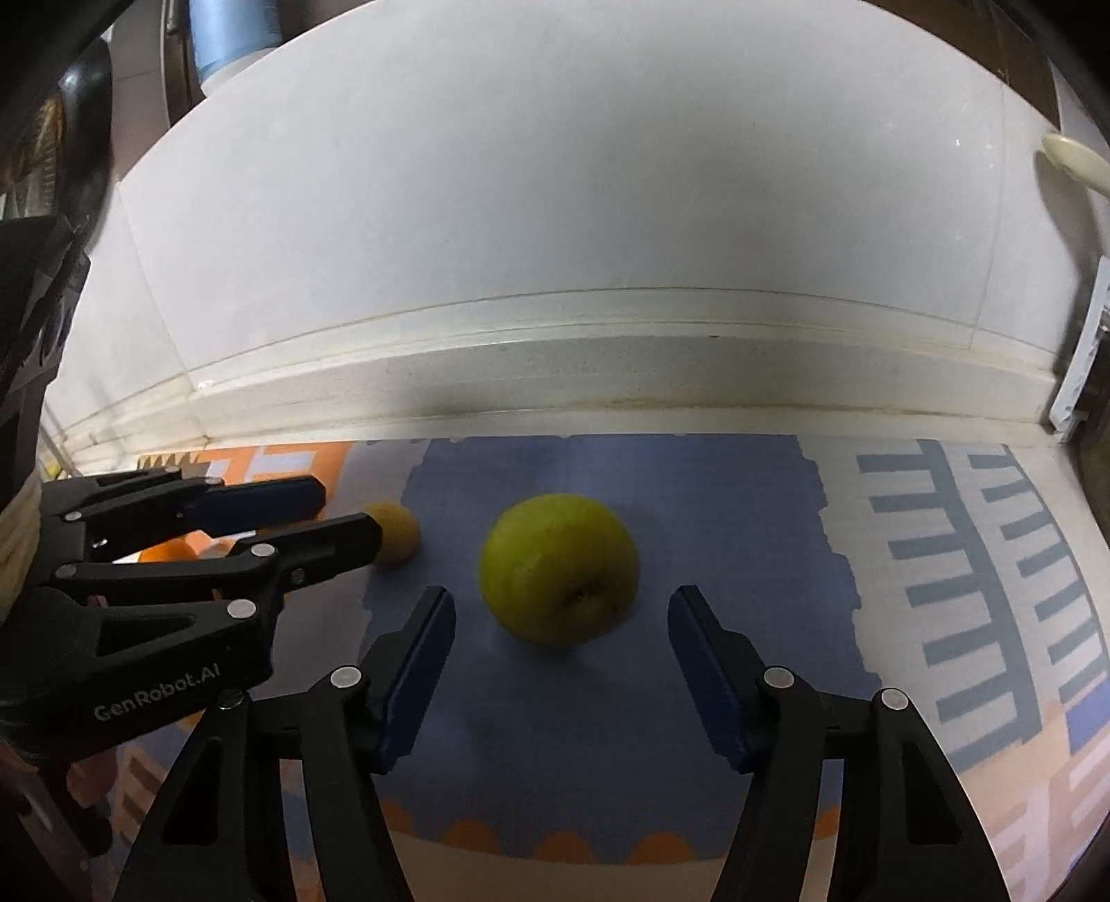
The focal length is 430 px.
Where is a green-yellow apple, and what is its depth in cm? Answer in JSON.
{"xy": [560, 562], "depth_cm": 11.1}
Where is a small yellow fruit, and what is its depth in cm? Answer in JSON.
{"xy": [395, 518], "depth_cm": 16.0}
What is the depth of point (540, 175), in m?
0.158
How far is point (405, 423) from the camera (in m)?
0.238
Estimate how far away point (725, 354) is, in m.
0.200
